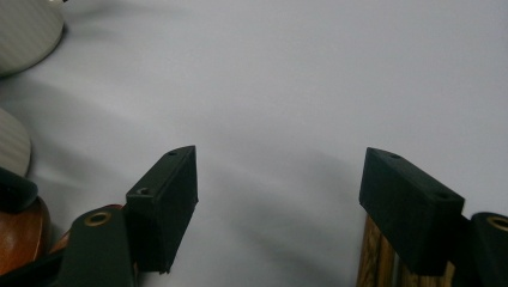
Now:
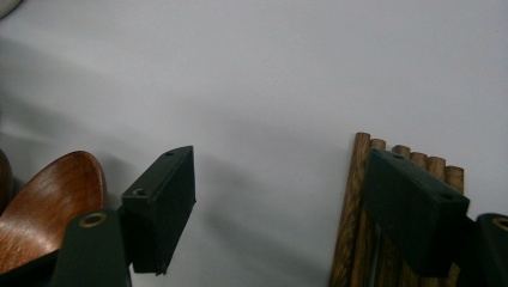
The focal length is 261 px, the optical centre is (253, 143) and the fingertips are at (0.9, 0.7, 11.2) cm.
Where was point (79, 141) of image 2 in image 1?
[110, 187]
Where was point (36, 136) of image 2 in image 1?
[70, 181]
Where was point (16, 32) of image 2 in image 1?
[51, 77]
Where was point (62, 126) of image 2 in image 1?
[94, 171]
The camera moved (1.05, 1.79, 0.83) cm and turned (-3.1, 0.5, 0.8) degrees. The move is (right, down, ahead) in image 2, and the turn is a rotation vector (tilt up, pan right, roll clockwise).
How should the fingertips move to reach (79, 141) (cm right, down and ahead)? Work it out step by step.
Match in image 1: (110, 187)
Lens distortion: small
Without the rotation = (110, 187) rotated by (3.1, -0.5, -0.8) degrees = (109, 175)
Parallax in y = 175 - 141 = 34 px
Pixels from centre = 175 - 143 = 32 px
Depth = (focal length * move down - pixels from centre * move ahead) / parallax = (261 * 1.79 - 32 * 0.83) / 34 = (467.19 - 26.56) / 34 = 440.63 / 34 = 13.0 cm
Right of the camera = (x - centre x) * depth / focal length = (79 - 253) * 13.0 / 261 = -8.7 cm
Down from the camera = (y - centre y) * depth / focal length = (141 - 143) * 13.0 / 261 = -0.1 cm
Offset = (right, down, depth) - fingertips = (-8.7, -0.1, 13.0) - (0.9, 0.7, 11.2) = (-9.6, -0.8, 1.8) cm
Between the fingers? no
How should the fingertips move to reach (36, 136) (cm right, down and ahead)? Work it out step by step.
Match in image 1: (70, 181)
Lens distortion: small
Without the rotation = (70, 181) rotated by (3.1, -0.5, -0.8) degrees = (68, 169)
Parallax in y = 169 - 136 = 33 px
Pixels from centre = 169 - 143 = 26 px
Depth = (focal length * move down - pixels from centre * move ahead) / parallax = (261 * 1.79 - 26 * 0.83) / 33 = (467.19 - 21.58) / 33 = 445.61 / 33 = 13.5 cm
Right of the camera ≈ -11.4 cm
Down from the camera ≈ -0.3 cm
Offset = (right, down, depth) - fingertips = (-11.4, -0.3, 13.5) - (0.9, 0.7, 11.2) = (-12.3, -1.0, 2.3) cm
Between the fingers? no
